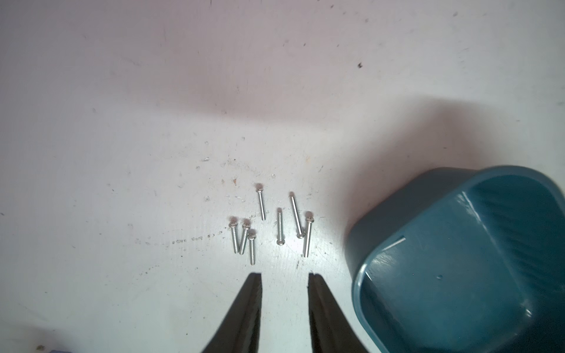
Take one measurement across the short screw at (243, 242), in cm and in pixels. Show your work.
Real span ≈ 3.5 cm
Opposite edges: (242, 254), (246, 222)
Span in the image = √((246 − 242)² + (254 − 222)²) = 32 px
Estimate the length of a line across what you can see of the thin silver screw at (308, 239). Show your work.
Real span ≈ 4.4 cm
Opposite edges: (307, 257), (310, 216)
Span in the image = √((310 − 307)² + (257 − 216)²) = 41 px
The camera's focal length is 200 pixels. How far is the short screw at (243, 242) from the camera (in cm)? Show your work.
Distance = focal length × real span ÷ span in the image = 200 × 3.5 ÷ 32 = 21.9 cm
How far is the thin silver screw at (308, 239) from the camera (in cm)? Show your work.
Distance = focal length × real span ÷ span in the image = 200 × 4.4 ÷ 41 = 21.5 cm
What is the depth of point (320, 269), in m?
0.22
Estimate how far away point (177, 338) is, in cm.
24.1
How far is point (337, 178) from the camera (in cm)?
20.2
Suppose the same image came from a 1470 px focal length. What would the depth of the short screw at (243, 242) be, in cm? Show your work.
Distance = focal length × real span ÷ span in the image = 1470 × 3.5 ÷ 32 = 160.8 cm
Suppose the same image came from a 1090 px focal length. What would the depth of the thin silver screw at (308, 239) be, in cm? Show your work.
Distance = focal length × real span ÷ span in the image = 1090 × 4.4 ÷ 41 = 117.0 cm
